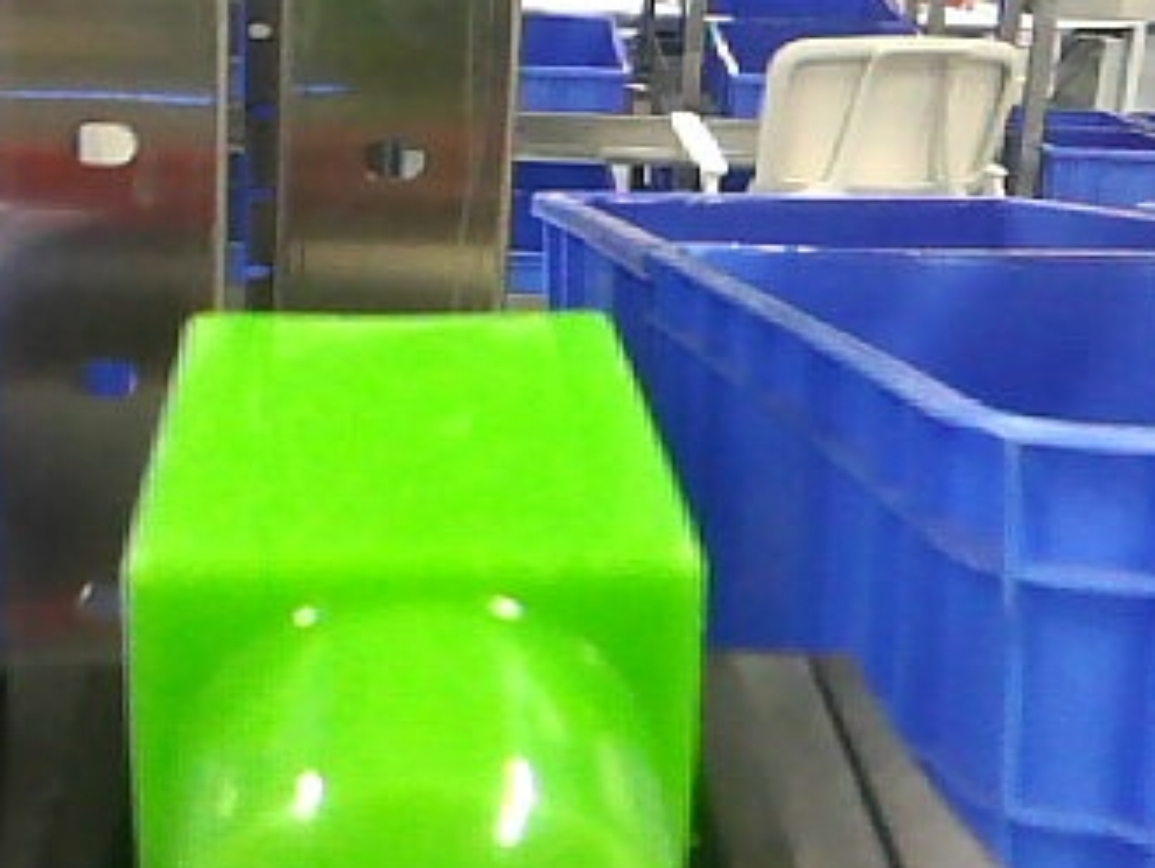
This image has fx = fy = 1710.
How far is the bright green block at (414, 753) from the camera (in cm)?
9.3
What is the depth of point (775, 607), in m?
0.49
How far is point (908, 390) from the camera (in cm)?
36.8
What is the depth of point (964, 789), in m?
0.36
